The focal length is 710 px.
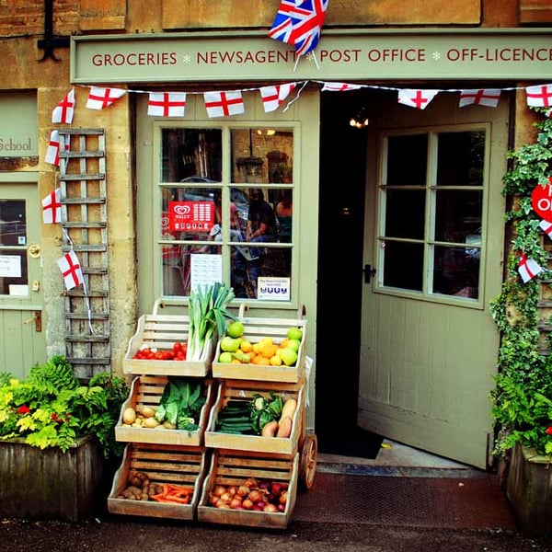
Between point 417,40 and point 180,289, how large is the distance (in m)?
2.72

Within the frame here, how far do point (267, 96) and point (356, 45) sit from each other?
2.55 ft

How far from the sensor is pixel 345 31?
5328mm

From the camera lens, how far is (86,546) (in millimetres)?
4648

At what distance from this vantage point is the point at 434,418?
19.9 ft

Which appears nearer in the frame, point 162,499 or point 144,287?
point 162,499

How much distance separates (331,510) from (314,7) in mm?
3670

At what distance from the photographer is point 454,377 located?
19.4 feet

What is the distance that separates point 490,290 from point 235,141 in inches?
93.2

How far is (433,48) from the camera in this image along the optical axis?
5.32 m

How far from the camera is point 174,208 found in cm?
586

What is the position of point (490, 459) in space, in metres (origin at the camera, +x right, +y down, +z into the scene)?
(1.73, 1.47, 5.69)

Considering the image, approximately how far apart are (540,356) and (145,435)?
2.96 meters

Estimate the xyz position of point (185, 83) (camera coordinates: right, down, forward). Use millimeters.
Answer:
(-720, -1532, 5629)

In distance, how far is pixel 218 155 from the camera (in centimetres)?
579

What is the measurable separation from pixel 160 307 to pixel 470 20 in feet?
10.8

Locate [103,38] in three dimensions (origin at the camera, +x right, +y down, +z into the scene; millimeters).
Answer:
(-1355, -1868, 5562)

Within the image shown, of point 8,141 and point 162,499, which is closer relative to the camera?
point 162,499

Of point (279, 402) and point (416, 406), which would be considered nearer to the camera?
point (279, 402)

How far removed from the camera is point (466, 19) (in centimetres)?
529

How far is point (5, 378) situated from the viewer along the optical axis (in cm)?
562
